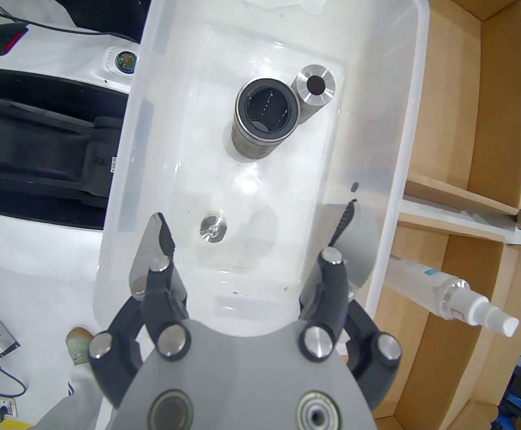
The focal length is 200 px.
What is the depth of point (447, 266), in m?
0.261
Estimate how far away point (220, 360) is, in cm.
5.4
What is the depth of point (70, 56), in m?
0.369
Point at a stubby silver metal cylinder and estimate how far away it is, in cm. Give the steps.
Location: (314, 87)
Opposite edges: (296, 76), (322, 107)
Span in pixels = sqrt((322 - 296)**2 + (107 - 76)**2) = 40 px
Physical span ~ 3.5 cm
Distance = focal length * physical span / span in pixels = 200 * 3.5 / 40 = 17.5 cm
